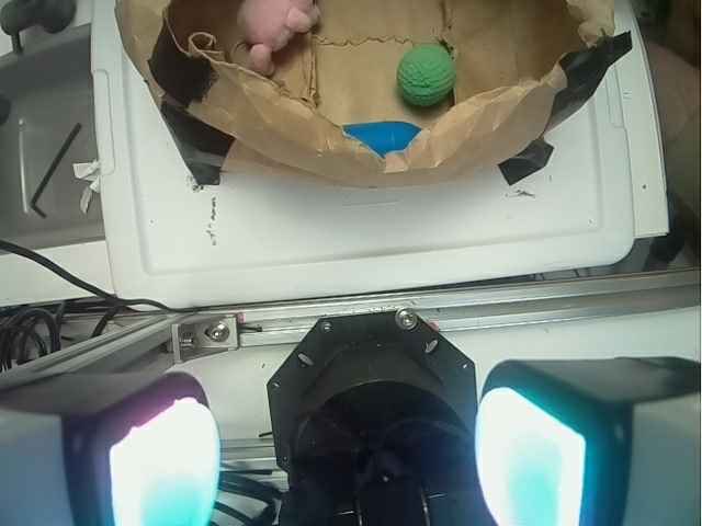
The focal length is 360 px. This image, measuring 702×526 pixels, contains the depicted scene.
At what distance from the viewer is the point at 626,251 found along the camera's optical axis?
10.02 inches

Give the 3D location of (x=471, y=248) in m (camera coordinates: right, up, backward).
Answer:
(0.100, 0.014, -0.263)

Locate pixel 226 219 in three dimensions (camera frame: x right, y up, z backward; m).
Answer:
(-0.083, 0.037, -0.278)

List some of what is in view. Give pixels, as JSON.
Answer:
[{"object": "metal rail", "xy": [438, 319]}]

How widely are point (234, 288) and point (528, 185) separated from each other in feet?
0.768

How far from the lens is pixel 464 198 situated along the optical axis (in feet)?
0.874

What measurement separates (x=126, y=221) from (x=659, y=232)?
0.414m

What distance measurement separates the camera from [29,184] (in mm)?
298

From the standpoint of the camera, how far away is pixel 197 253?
278 mm

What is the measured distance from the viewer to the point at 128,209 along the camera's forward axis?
282mm

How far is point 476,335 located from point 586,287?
8.9 centimetres

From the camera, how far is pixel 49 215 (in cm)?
29.5

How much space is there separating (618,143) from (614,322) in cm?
13.7

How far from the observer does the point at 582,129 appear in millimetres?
261

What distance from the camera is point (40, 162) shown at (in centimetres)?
29.9
